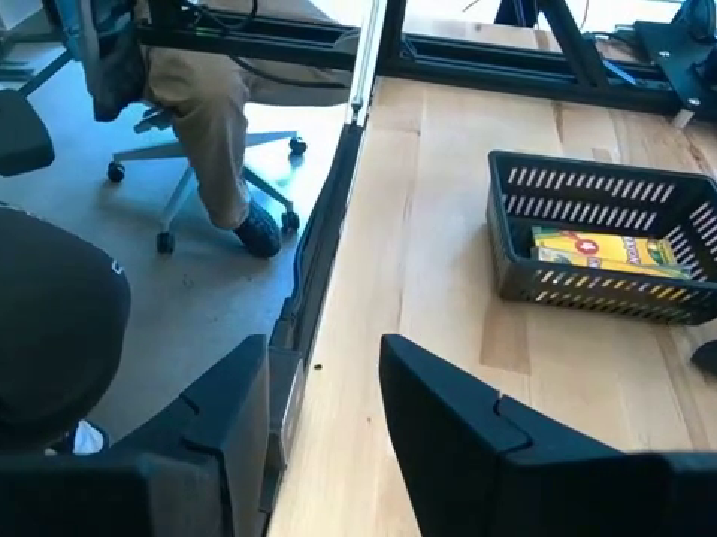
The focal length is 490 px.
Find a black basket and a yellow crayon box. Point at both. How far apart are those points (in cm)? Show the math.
Black basket: pixel (557, 193), depth ≈ 36.2 cm
Yellow crayon box: pixel (638, 251), depth ≈ 33.6 cm
Gap across the image ≈ 6.2 cm
Depth gap = 36.2 - 33.6 = 2.6 cm
Distance = √(gap across the image² + depth gap²) = √(6.2² + 2.6²) = 6.7 cm
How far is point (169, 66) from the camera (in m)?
1.024
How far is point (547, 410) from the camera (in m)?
0.278
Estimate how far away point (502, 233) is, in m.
0.298
